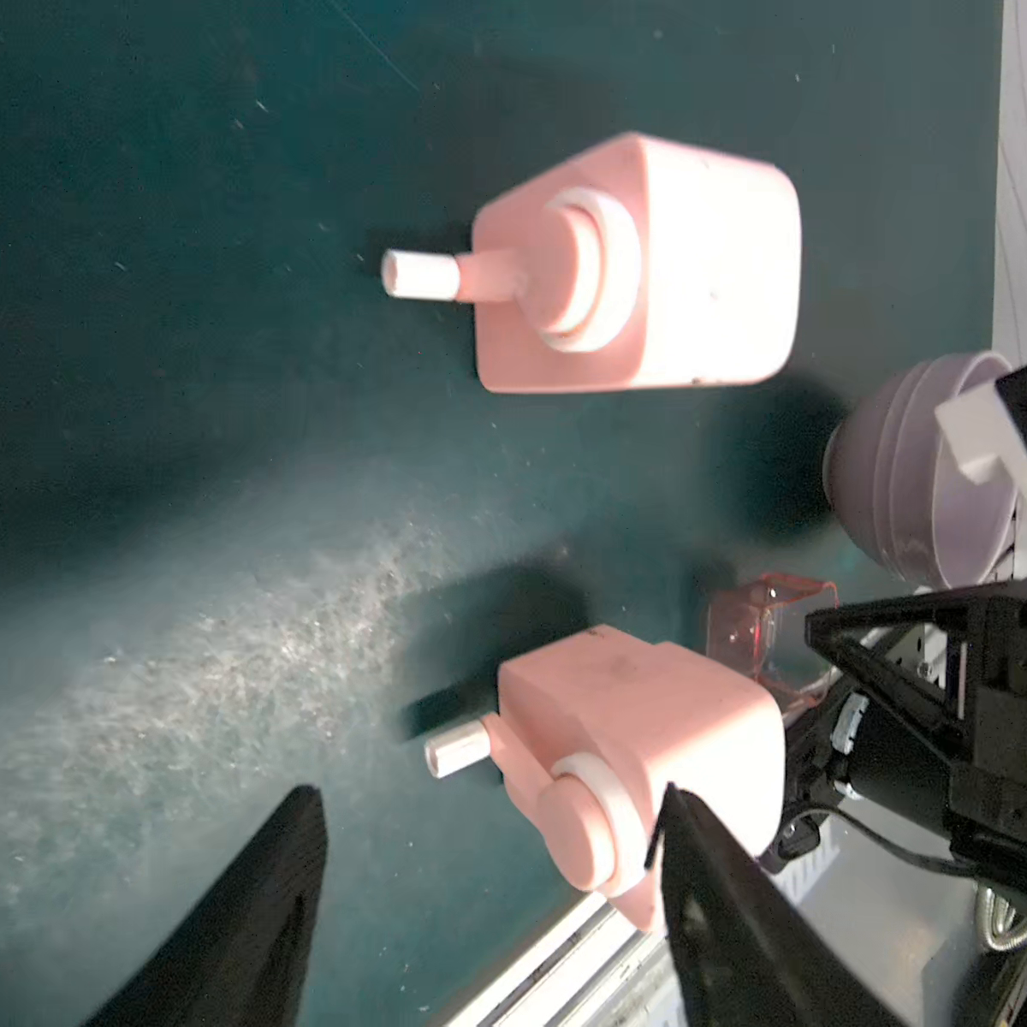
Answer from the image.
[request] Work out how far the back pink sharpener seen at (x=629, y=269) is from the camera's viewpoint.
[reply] I'd estimate 12 cm.
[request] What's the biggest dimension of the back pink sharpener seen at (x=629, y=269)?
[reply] 11 cm.
